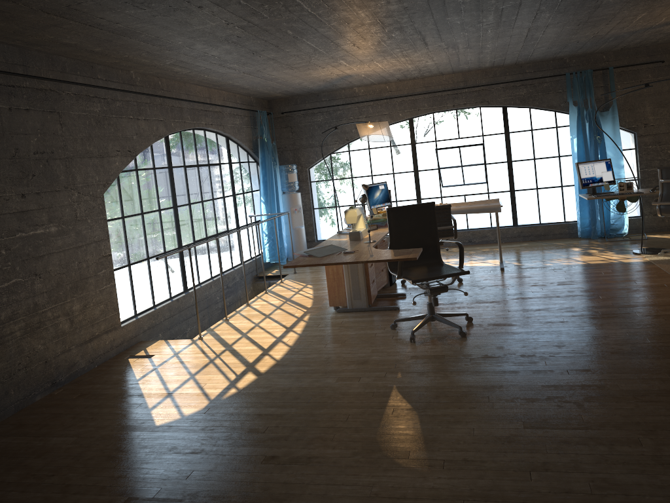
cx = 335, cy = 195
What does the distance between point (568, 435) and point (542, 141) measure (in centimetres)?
1754

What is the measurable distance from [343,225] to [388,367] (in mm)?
20562

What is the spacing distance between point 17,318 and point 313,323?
2.39 meters

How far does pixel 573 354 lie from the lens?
3821mm

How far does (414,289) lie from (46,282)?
3.55 metres

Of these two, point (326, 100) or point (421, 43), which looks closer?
point (421, 43)

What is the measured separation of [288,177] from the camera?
28.9ft

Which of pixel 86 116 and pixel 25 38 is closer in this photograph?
pixel 25 38

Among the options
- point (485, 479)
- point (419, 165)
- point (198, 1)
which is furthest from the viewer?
point (419, 165)

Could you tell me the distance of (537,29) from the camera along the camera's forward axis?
5692 millimetres

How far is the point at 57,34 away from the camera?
13.0 ft

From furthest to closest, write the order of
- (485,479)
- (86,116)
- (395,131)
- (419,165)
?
(395,131)
(419,165)
(86,116)
(485,479)

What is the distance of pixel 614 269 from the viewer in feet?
19.8

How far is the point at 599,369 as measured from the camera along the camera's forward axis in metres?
3.54

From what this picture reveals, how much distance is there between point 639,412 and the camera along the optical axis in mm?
2941

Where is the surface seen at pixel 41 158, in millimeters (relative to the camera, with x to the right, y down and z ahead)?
(-2196, -278, 4321)

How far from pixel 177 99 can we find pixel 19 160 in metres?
2.19

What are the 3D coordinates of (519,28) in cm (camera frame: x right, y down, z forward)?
(178, -160, 556)

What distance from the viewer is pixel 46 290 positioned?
4.25m

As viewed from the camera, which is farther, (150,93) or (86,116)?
(150,93)

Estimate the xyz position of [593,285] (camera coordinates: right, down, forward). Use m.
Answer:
(2.46, 0.86, 5.51)

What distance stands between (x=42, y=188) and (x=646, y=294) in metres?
5.02

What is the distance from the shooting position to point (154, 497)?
2653mm
